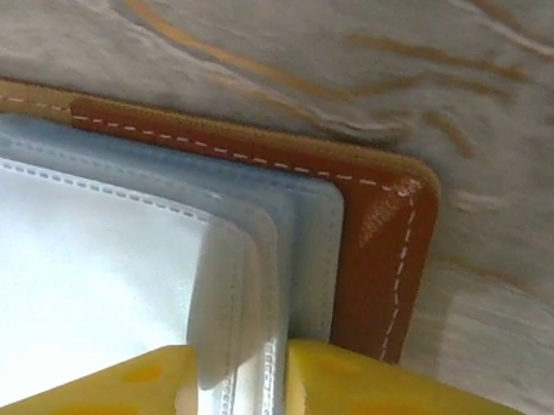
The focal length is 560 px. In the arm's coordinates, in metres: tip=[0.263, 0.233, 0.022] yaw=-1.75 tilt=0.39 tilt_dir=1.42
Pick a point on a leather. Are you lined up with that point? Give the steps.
Leather: pixel (391, 192)
Spot straight below the gripper: (241, 368)
Error right in the image ≈ 0.020 m
Error up in the image ≈ 0.034 m
Image right, in the arm's axes = (cos(yaw), sin(yaw)) = (cos(-1.75), sin(-1.75)) = (-0.178, -0.984)
Image up, in the arm's axes = (-sin(yaw), cos(yaw)) = (0.984, -0.178)
Move = error right · image right + error up · image up = 0.020 · (-0.178, -0.984) + 0.034 · (0.984, -0.178) = (0.030, -0.026) m
Goal = tip + move = (0.263, 0.233) + (0.030, -0.026) = (0.293, 0.207) m
Distance to move = √(0.030² + (-0.026)²) = 0.040 m
Lined up (within 0.02 m)? 0.040 ≥ 0.02, so no
